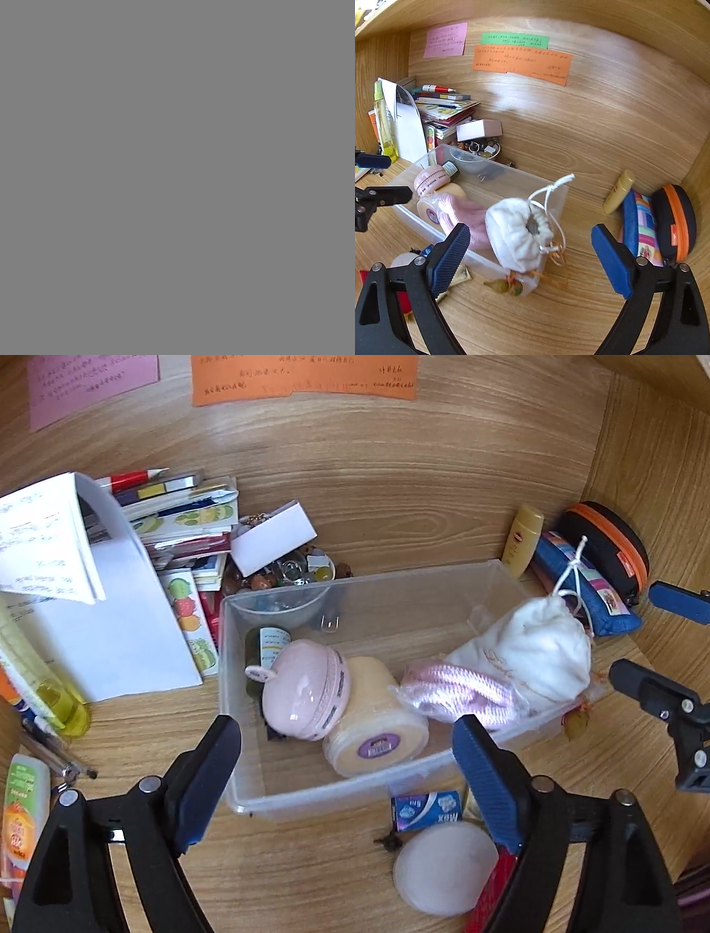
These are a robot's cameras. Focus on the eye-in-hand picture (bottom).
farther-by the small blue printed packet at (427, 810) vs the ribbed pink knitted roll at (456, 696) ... 3.2cm
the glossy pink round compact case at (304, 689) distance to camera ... 17.3cm
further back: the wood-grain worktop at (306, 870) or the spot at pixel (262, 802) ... The wood-grain worktop at (306, 870)
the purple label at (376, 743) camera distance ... 19.0cm
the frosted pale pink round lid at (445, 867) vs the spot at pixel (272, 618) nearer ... The frosted pale pink round lid at (445, 867)
